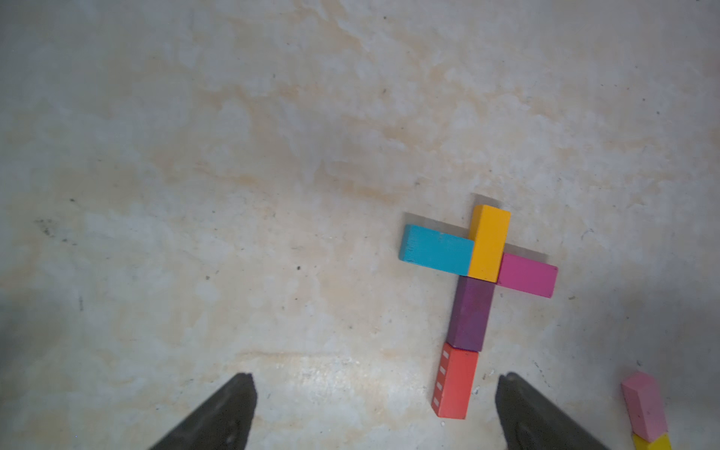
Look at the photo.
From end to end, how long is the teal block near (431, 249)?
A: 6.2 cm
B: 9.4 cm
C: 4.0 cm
A
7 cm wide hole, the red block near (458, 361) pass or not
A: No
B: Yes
B
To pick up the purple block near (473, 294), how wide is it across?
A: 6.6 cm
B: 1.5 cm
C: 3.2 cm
C
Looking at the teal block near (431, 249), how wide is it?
2.8 cm
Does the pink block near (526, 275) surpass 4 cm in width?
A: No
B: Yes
A
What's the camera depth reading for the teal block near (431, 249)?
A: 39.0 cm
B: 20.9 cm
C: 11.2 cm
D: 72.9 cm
B
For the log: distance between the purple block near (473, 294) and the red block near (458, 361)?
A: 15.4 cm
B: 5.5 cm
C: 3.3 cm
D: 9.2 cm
B
